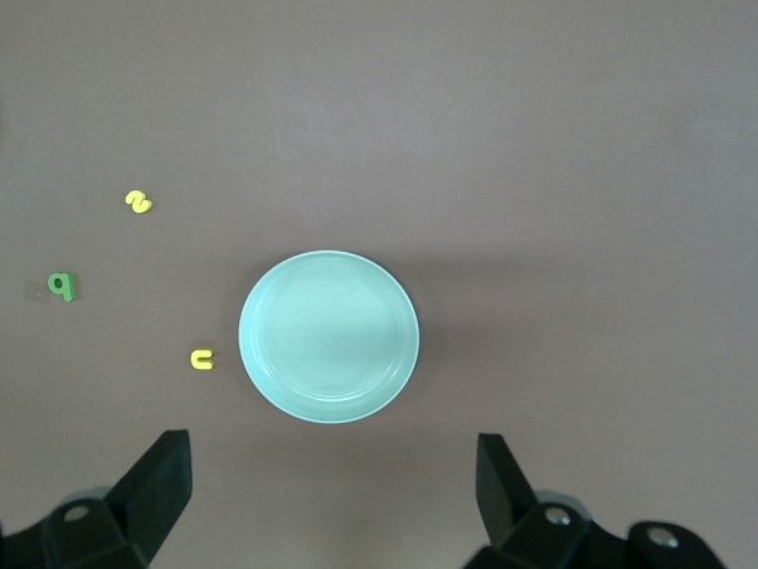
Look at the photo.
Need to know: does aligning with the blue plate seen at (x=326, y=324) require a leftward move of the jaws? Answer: Yes
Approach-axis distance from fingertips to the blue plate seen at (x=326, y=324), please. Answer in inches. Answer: 15.2
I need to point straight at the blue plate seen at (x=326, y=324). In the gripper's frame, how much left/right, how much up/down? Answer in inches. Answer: left: 1.4, then down: 1.9
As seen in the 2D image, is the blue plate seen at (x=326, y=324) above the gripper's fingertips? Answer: Yes
